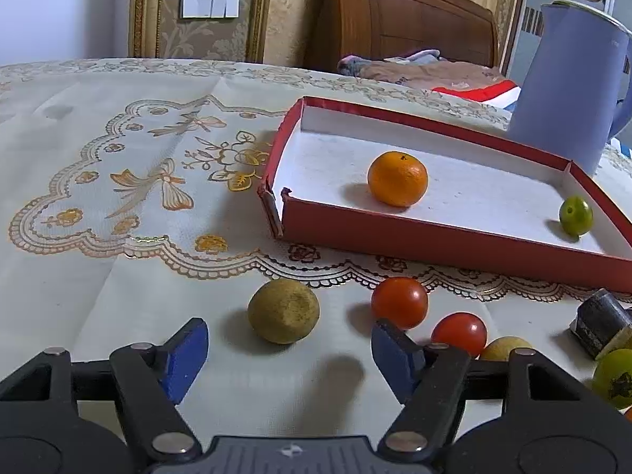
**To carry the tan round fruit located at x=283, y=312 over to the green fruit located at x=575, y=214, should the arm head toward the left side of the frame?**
no

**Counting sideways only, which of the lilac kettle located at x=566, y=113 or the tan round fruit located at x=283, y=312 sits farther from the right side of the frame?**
the tan round fruit

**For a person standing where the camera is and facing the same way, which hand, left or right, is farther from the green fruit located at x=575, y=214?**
left

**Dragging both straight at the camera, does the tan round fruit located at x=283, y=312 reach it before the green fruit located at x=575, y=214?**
yes

